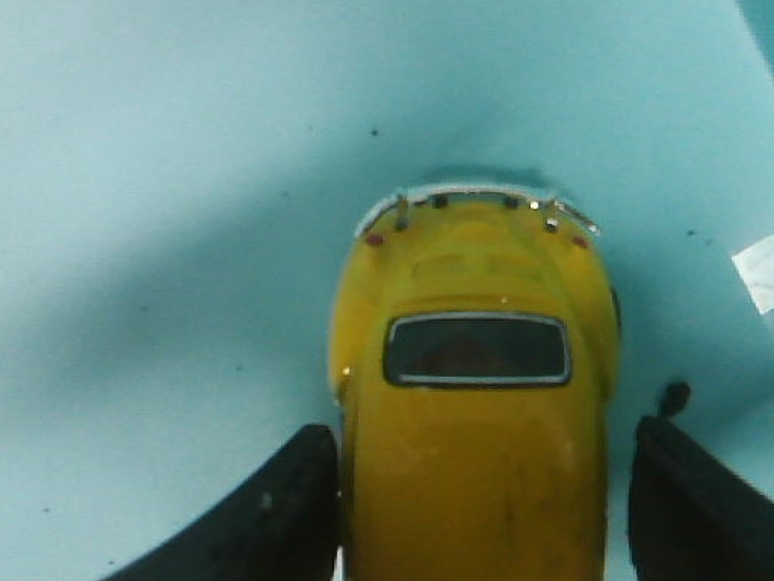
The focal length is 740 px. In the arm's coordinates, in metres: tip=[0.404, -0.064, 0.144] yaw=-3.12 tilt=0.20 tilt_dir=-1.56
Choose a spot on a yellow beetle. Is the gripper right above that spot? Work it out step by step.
Yellow beetle: at (473, 465)
Going straight down, the gripper lands at: (476, 511)
Offset right in the image ≈ -0.001 m
Offset up in the image ≈ 0.014 m
Image right, in the arm's axes = (cos(yaw), sin(yaw)) = (cos(-3.12), sin(-3.12)) = (-1.000, -0.022)
Image up, in the arm's axes = (-sin(yaw), cos(yaw)) = (0.022, -1.000)
Move = offset right · image right + offset up · image up = -0.001 · (-1.000, -0.022) + 0.014 · (0.022, -1.000) = (0.001, -0.014) m
New position = tip + move = (0.404, -0.064) + (0.001, -0.014) = (0.405, -0.078) m
Distance to move = √(0.001² + (-0.014)²) = 0.014 m
Lined up (within 0.02 m)? 0.014 < 0.02, so yes
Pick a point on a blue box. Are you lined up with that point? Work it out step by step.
Blue box: at (174, 147)
Going straight down, the gripper lands at: (476, 511)
Offset right in the image ≈ -0.053 m
Offset up in the image ≈ 0.055 m
Image right, in the arm's axes = (cos(yaw), sin(yaw)) = (cos(-3.12), sin(-3.12)) = (-1.000, -0.022)
Image up, in the arm's axes = (-sin(yaw), cos(yaw)) = (0.022, -1.000)
Move = offset right · image right + offset up · image up = -0.053 · (-1.000, -0.022) + 0.055 · (0.022, -1.000) = (0.054, -0.054) m
New position = tip + move = (0.404, -0.064) + (0.054, -0.054) = (0.458, -0.118) m
Distance to move = √(0.054² + (-0.054)²) = 0.076 m
Lined up (within 0.02 m)? 0.076 ≥ 0.02, so no
